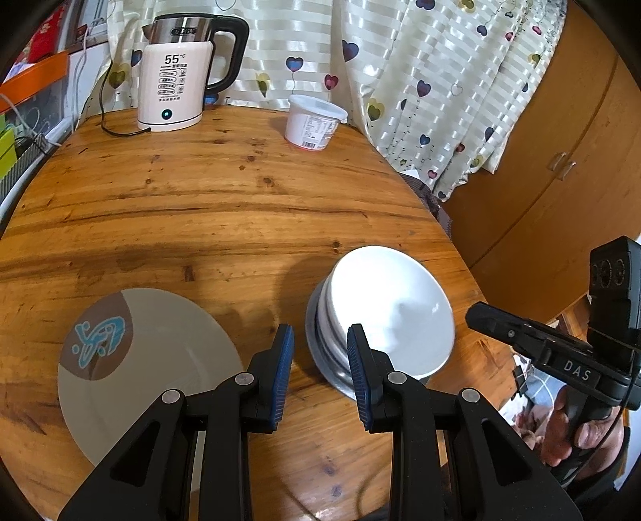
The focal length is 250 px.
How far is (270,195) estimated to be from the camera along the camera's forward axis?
31.7cm

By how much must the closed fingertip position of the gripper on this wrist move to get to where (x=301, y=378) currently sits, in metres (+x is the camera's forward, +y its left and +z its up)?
(0.062, 0.014, -0.057)

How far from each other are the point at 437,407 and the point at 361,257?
131 mm

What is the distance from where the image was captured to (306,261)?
0.271 m

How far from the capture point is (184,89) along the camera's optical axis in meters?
0.301

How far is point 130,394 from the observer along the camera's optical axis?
0.117 metres

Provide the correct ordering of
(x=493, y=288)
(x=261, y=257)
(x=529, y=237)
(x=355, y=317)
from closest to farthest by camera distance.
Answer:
(x=355, y=317) → (x=261, y=257) → (x=529, y=237) → (x=493, y=288)

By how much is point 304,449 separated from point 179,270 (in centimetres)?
19.4

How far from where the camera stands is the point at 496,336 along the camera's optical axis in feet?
0.444

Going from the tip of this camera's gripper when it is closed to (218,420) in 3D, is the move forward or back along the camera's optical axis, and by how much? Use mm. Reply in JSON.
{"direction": "back", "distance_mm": 75}

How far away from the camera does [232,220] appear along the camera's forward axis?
0.883 ft

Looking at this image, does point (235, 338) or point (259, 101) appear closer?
point (235, 338)

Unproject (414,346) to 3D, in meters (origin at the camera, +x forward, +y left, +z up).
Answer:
(0.161, -0.068, -0.056)

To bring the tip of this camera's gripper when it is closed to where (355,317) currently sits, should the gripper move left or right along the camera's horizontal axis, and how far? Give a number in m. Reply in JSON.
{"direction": "right", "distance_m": 0.025}

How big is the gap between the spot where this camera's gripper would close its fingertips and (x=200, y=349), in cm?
8.8

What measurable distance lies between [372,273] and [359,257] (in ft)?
0.053

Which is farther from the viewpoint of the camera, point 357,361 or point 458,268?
point 458,268

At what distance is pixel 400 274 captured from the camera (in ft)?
0.641

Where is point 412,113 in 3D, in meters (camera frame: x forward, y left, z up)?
(0.719, -0.343, 0.566)

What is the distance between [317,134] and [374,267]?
337mm

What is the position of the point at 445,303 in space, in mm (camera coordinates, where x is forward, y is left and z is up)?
(189, -108, -30)

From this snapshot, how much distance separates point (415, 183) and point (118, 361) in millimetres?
919

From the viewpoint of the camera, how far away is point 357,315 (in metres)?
0.164

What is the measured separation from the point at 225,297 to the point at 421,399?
189 millimetres

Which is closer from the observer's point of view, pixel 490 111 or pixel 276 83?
pixel 276 83

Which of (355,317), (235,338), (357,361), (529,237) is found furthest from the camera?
(529,237)

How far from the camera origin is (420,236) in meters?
0.387
